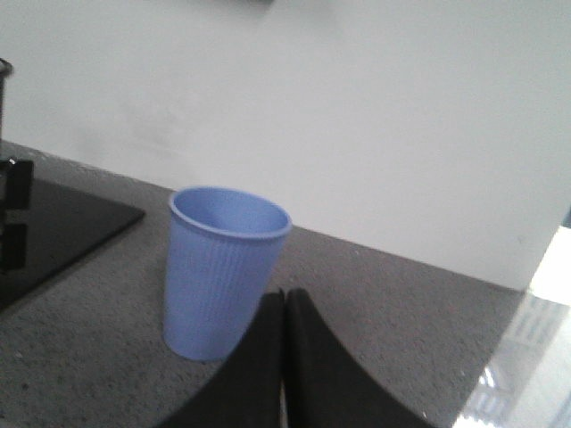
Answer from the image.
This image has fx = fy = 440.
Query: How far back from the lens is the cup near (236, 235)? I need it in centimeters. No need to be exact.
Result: approximately 25 centimeters
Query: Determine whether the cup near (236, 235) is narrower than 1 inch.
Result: no
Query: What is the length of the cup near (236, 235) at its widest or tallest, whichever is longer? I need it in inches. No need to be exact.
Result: approximately 5 inches
